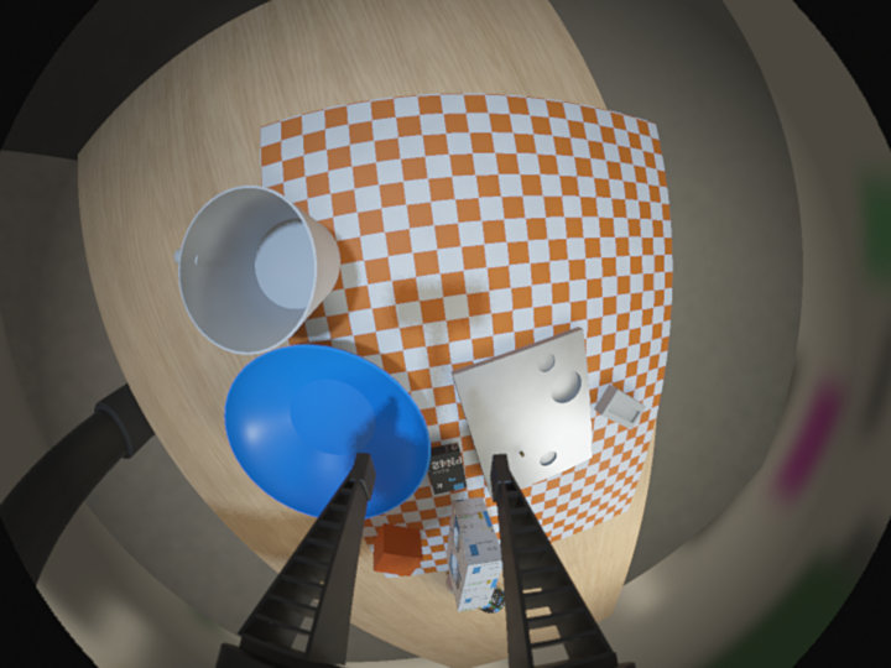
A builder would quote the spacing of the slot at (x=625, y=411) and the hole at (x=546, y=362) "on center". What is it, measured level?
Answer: around 13.2 cm
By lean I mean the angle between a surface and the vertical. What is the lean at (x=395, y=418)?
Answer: around 51°
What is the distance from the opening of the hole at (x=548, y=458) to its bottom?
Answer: around 0.6 cm
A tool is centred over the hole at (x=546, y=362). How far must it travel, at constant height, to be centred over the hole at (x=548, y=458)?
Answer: around 12.1 cm
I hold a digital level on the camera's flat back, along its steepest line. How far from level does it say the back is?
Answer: around 17°
